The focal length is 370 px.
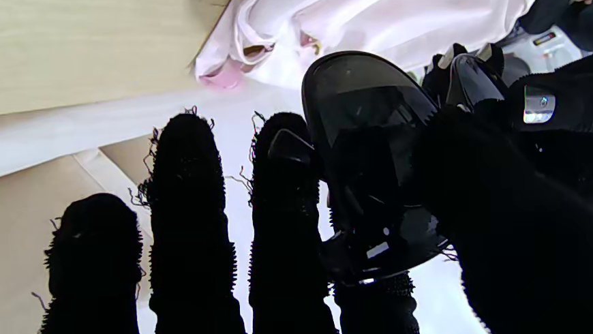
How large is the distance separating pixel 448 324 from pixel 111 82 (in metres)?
0.877

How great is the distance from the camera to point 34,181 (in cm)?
42.8

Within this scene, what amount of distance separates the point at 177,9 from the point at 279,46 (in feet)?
0.456

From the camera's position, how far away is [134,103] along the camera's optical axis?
1.686 feet

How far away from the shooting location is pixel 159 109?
55.2cm

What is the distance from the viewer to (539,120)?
149 millimetres

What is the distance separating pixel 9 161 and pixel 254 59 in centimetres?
30.4

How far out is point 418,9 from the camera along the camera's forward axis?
47.0 cm

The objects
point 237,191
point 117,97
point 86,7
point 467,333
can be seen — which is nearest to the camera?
point 86,7

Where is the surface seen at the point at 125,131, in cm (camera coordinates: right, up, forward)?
(-24.2, 4.9, 51.9)

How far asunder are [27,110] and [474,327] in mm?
1054

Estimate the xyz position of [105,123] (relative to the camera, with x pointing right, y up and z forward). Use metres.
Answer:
(-0.261, 0.059, 0.503)

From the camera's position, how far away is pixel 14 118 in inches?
16.36

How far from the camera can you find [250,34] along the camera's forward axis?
13.90 inches

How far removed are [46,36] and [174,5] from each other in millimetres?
112

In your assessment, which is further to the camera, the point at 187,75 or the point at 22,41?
the point at 187,75

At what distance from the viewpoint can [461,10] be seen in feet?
1.573

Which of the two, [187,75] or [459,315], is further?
[459,315]

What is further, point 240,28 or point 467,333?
point 467,333

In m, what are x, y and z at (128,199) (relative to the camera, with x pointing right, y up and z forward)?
(-0.220, -0.042, 0.480)

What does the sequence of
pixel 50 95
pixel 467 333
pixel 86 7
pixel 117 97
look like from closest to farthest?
pixel 86 7 → pixel 50 95 → pixel 117 97 → pixel 467 333

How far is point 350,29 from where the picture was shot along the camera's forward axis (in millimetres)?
476

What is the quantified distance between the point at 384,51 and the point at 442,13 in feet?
0.289
